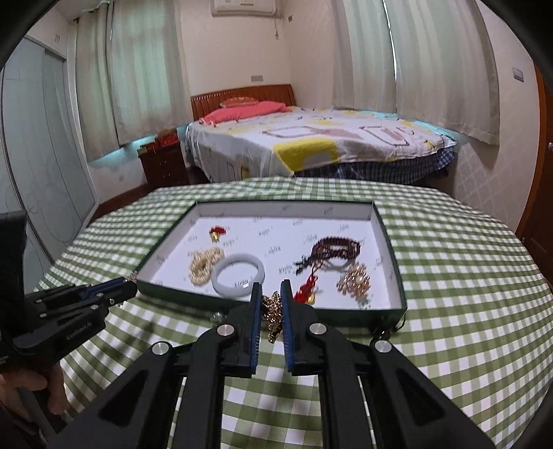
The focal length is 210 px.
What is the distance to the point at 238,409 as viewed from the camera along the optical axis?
0.14 meters

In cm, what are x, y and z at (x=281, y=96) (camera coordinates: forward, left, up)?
(239.2, -15.4, 187.7)

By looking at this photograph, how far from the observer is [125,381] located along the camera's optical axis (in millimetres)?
42

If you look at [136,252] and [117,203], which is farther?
[117,203]

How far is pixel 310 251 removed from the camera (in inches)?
11.56

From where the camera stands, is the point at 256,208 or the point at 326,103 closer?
the point at 256,208

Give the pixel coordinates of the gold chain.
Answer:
[271,311]

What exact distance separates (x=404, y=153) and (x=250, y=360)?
1047mm

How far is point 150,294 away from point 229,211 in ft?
0.69

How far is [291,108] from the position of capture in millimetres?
2196

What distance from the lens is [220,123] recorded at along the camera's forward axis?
1.75 meters

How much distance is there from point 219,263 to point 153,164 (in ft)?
6.85

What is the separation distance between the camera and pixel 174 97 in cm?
180.2

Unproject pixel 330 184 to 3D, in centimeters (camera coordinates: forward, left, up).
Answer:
(51.3, -15.5, 13.2)

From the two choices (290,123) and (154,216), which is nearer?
(154,216)

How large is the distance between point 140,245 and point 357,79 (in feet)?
6.75

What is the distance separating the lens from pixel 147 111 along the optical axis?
1.76 meters

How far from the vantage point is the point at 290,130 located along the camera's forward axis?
2.620ft
